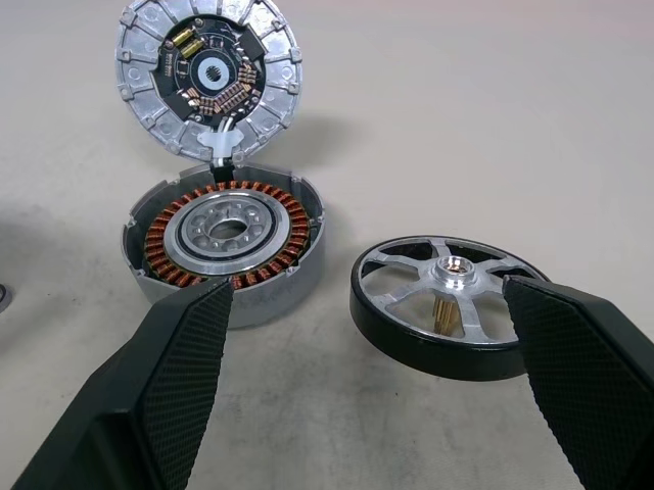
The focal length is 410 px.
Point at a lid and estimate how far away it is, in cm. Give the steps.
Location: (209, 68)
Opposite edges: (118, 83), (300, 83)
Size in pixels = 300 - 118 = 182 px
Actual size: about 9.1 cm
Depth = focal length * actual size / size in pixels = 410 * 9.1 / 182 = 20.5 cm
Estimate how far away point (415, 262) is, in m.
0.17
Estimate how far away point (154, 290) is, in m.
0.17
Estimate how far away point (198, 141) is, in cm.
21.1
